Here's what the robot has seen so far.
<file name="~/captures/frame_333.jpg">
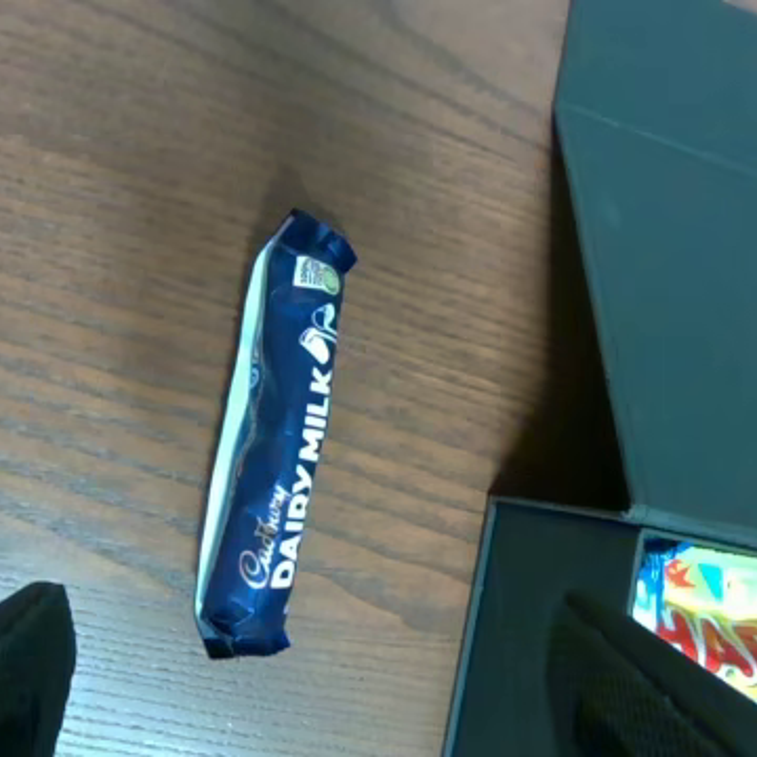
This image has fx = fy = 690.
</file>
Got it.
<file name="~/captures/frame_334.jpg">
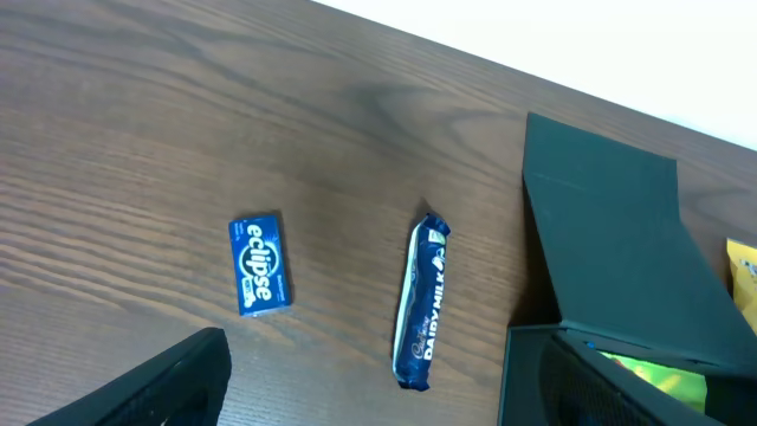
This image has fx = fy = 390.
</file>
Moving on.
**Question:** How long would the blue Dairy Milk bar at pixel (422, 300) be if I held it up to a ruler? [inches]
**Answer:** ~5.8 in.

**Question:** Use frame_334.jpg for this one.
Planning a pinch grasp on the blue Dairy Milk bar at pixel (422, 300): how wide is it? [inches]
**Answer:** ~1.4 in.

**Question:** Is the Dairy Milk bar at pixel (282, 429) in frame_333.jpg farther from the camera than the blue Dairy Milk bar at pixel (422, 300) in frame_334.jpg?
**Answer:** No.

